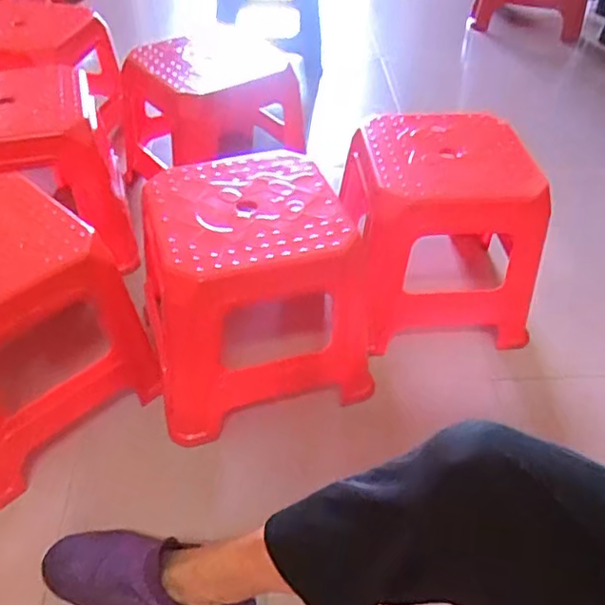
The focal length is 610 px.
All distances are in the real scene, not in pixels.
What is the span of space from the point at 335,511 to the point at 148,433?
498mm

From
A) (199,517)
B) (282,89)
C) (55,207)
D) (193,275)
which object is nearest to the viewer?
(193,275)

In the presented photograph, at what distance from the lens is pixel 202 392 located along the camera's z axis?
0.807m

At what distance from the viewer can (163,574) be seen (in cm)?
60.8

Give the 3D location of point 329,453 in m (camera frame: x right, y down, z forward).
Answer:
(0.042, 0.232, 0.940)

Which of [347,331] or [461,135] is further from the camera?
[461,135]

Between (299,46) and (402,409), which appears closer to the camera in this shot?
(402,409)

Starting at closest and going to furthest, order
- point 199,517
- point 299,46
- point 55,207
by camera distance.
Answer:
1. point 55,207
2. point 199,517
3. point 299,46

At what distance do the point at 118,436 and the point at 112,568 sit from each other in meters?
0.263

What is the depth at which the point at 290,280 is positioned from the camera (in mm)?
739

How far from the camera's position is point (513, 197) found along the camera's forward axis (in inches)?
32.59

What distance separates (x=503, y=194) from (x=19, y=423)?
69.6 cm

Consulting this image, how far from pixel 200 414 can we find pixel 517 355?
514 millimetres

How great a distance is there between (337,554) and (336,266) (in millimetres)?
368

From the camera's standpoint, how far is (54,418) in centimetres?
79.2

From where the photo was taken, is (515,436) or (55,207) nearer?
(515,436)

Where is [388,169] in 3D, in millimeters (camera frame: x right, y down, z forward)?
(121, -187, 861)

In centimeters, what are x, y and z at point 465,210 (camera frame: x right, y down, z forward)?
(22.0, -12.4, 82.4)

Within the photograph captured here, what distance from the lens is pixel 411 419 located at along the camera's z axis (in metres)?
0.964

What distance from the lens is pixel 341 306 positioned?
0.784 metres

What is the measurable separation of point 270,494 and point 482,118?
2.169 ft

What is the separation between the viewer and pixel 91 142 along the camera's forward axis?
0.975 m

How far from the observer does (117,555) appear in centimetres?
65.6
